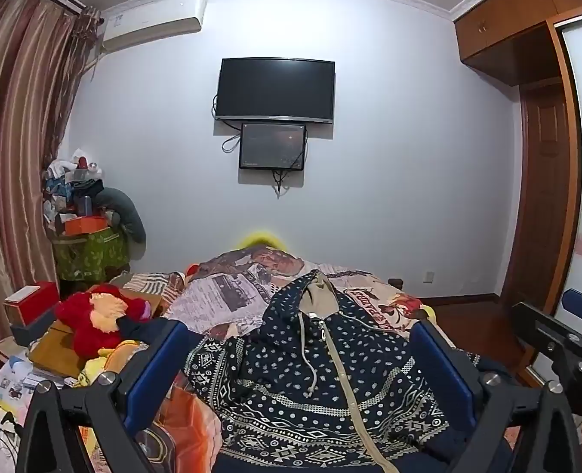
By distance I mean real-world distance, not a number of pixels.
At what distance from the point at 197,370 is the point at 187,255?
1.414 metres

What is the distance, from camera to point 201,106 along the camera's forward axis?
5.061 ft

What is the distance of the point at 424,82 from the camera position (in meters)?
1.524

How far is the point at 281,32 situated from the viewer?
4.711 feet

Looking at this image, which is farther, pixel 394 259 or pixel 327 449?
pixel 394 259

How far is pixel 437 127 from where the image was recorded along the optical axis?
160.1 cm

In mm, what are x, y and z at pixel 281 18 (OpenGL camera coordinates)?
(-79, 1550, -1406)

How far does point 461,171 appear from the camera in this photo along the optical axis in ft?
5.493

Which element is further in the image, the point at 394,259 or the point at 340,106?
the point at 394,259

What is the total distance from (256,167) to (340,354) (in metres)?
1.308

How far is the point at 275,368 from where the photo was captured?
0.476 meters

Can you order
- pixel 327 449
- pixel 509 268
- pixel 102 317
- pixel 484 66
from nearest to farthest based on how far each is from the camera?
pixel 327 449 → pixel 102 317 → pixel 484 66 → pixel 509 268

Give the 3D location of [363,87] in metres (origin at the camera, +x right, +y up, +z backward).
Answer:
(0.478, 1.015, -1.539)

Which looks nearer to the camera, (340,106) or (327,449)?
(327,449)

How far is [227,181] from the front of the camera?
5.469ft

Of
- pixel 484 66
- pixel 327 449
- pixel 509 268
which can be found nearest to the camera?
pixel 327 449

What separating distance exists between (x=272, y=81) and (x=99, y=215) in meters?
1.394

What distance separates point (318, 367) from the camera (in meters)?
0.478

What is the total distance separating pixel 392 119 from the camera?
159.1 cm

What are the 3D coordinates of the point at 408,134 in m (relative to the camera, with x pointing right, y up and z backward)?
(0.813, 0.715, -1.618)

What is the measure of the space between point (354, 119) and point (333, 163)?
33.9 centimetres

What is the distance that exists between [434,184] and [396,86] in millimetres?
757

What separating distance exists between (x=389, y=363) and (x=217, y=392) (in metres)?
0.320
